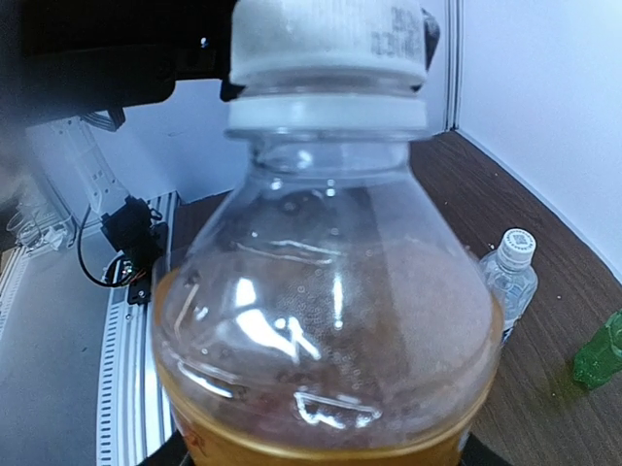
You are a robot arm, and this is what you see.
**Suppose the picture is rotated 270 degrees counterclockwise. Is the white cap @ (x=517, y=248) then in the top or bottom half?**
bottom

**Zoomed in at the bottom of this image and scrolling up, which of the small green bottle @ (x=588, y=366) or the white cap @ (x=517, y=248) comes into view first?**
the small green bottle

